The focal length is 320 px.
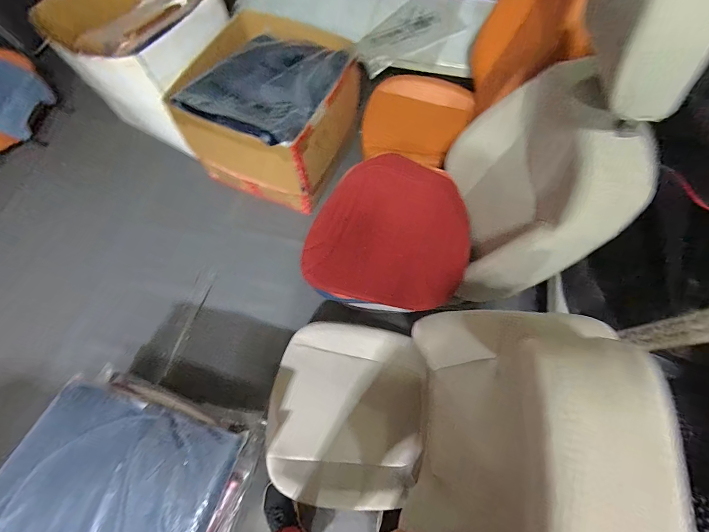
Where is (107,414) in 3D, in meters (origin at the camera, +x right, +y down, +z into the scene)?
(-0.608, 0.365, 0.800)

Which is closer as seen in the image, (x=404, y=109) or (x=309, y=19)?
(x=404, y=109)

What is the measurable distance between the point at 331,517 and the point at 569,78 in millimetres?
1299

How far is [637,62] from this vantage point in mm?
460

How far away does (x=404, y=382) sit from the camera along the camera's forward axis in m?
1.030

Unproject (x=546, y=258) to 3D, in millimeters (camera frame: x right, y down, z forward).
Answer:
(427, -16, 720)

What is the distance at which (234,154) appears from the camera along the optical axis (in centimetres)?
138.5

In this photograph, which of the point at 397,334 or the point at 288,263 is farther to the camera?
the point at 288,263

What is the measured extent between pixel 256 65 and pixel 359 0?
2.910 ft

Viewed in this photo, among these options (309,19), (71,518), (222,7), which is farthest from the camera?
(309,19)

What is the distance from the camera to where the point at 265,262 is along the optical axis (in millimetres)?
1379

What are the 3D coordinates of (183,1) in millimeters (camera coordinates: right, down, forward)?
(-602, -932, 1145)

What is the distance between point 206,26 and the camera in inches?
48.42

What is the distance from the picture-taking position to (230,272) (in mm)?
1343

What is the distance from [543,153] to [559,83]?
14.2 cm

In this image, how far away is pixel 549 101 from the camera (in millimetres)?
725

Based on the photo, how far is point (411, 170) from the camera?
1.122m

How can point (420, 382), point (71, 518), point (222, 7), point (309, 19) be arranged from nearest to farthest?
point (71, 518) < point (420, 382) < point (222, 7) < point (309, 19)

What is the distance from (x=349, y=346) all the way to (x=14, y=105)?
2.037 m

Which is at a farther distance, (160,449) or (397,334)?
(397,334)

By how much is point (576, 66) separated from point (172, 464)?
48.14 inches

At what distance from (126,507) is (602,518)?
904mm

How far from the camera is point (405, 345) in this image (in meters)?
1.063
